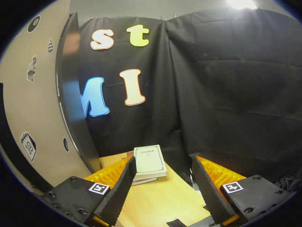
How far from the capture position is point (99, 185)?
7.2 cm

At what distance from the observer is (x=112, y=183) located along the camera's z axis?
0.085 metres

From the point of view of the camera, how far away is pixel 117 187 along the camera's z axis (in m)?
0.077

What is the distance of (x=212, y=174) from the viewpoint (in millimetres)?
87

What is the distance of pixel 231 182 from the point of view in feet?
0.221
